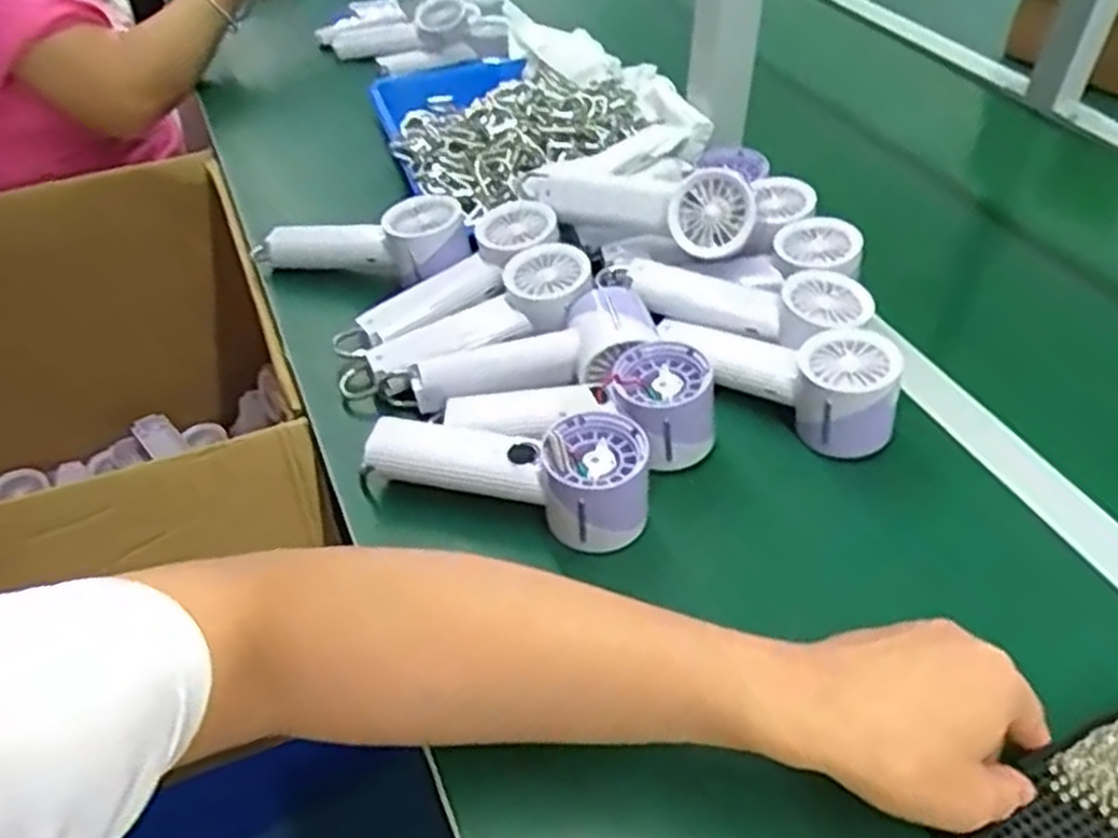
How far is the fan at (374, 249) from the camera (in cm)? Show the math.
Opposite edges: (256, 261), (465, 213)
Physical size ~ 17.6 cm
Apparent size = sqrt((465 - 256)**2 + (261 - 213)**2) = 214 px
Focal length ~ 860 px
Depth = focal length * physical size / apparent size = 860 * 17.6 / 214 = 70.7 cm
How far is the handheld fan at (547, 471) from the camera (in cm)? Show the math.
Opposite edges: (361, 473), (648, 473)
Physical size ~ 17.9 cm
Apparent size = 648 - 361 = 287 px
Depth = focal length * physical size / apparent size = 860 * 17.9 / 287 = 53.6 cm
